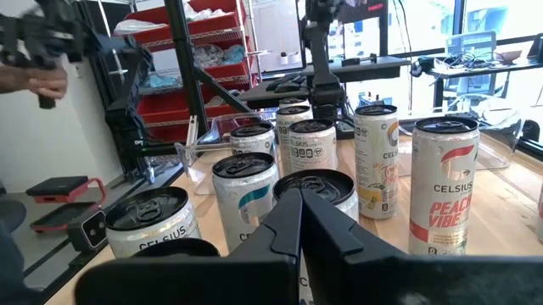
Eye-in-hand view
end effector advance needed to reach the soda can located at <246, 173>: 10.9 centimeters
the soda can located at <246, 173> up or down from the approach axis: down
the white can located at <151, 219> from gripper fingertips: 11.5 centimeters
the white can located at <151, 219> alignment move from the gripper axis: left 9.1 centimeters and down 4.6 centimeters
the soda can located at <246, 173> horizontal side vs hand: left
